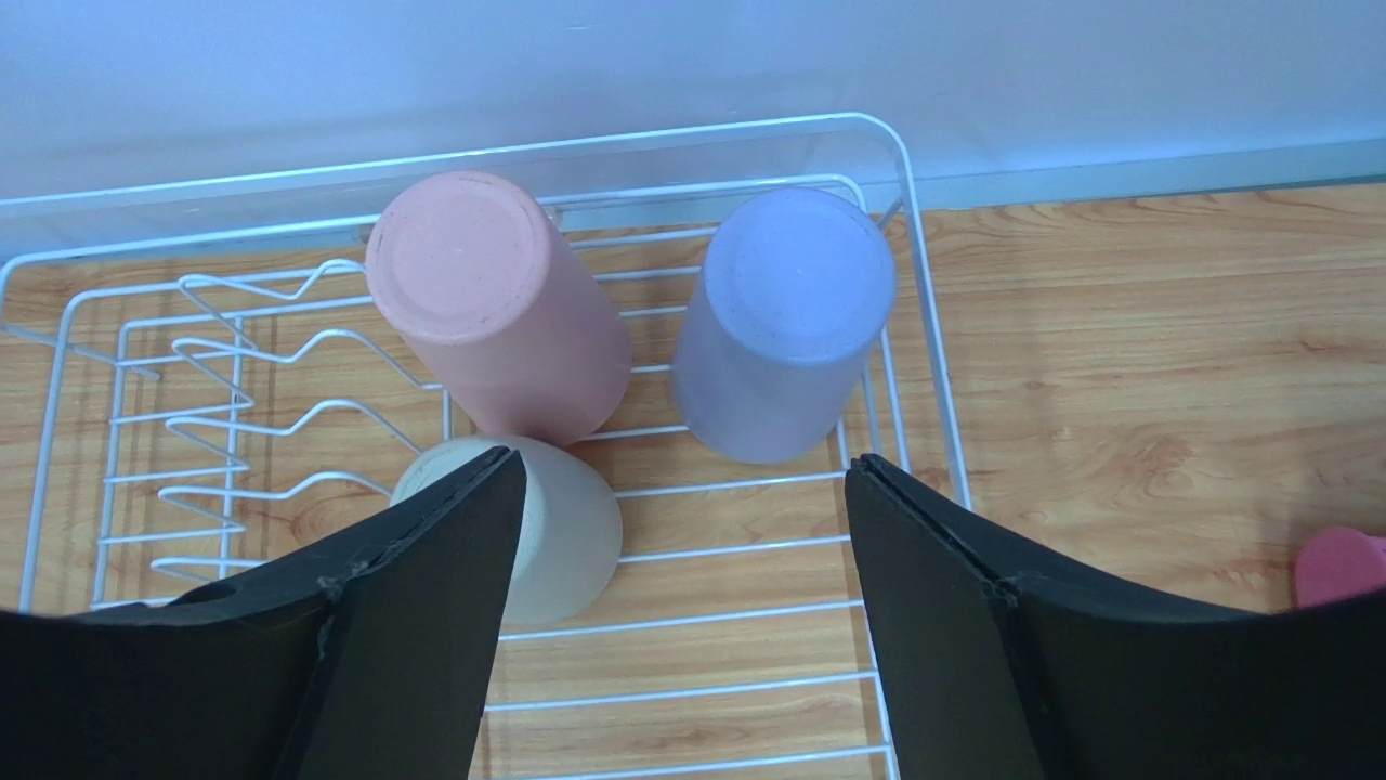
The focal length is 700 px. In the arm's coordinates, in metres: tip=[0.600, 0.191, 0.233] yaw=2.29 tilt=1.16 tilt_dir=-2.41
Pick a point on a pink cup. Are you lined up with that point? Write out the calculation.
Pink cup: pixel (488, 296)
Spot straight below the gripper: (697, 534)
Error right in the image: about -0.062 m
Error up in the image: about 0.062 m
Image right, in the arm's axes = (cos(yaw), sin(yaw)) = (cos(2.29), sin(2.29)) = (-0.659, 0.752)
Image up, in the arm's axes = (-sin(yaw), cos(yaw)) = (-0.752, -0.659)
Move = error right * image right + error up * image up = -0.062 * (-0.659, 0.752) + 0.062 * (-0.752, -0.659) = (-0.006, -0.087) m
New position = tip + move = (0.600, 0.191) + (-0.006, -0.087) = (0.594, 0.104) m
Length of the move = sqrt((-0.006)^2 + (-0.087)^2) = 0.087 m
Lined up (within 0.02 m)? 0.087 >= 0.02, so no
